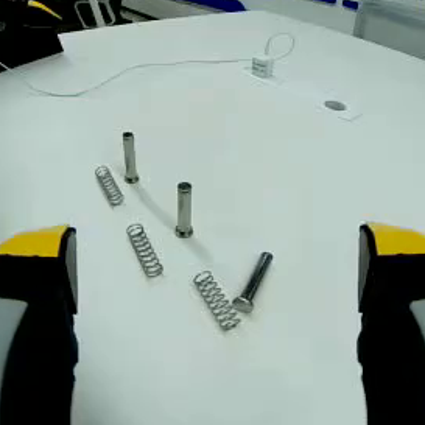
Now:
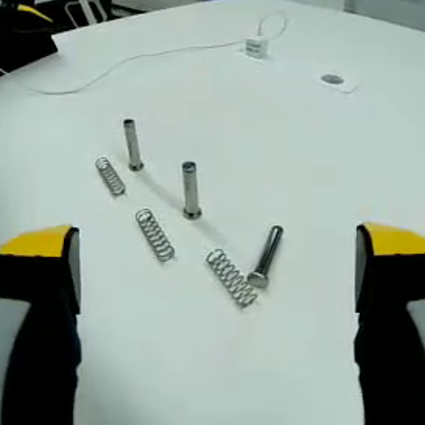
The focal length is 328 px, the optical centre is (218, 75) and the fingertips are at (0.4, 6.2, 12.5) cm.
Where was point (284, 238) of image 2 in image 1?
[273, 265]
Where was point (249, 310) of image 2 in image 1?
[233, 334]
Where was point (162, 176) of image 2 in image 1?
[156, 193]
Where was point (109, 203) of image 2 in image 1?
[105, 212]
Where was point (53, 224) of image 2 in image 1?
[50, 225]
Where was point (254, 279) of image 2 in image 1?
[239, 304]
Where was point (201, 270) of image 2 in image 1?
[188, 290]
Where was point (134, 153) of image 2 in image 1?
[131, 166]
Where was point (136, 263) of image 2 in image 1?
[125, 277]
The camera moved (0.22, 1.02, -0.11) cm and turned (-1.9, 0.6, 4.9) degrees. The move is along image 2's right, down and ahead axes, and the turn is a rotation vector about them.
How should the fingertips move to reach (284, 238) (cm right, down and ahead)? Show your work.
Same point in image 1: (273, 265)
Lens distortion: too large to triangulate
Depth by eye ≈ 25.0 cm
Right of the camera ≈ 5.5 cm
Down from the camera ≈ 13.8 cm
Offset = (right, down, depth) − fingertips = (5.5, 13.8, 25.0) − (0.4, 6.2, 12.5) = (5.1, 7.6, 12.5) cm
Between the fingers? no
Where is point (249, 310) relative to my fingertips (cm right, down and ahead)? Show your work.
Same point in image 1: (233, 334)
Lens distortion: too large to triangulate
Depth by eye ≈ 18.7 cm
Right of the camera ≈ 2.2 cm
Down from the camera ≈ 16.6 cm
Offset = (right, down, depth) − fingertips = (2.2, 16.6, 18.7) − (0.4, 6.2, 12.5) = (1.8, 10.4, 6.2) cm
Between the fingers? no
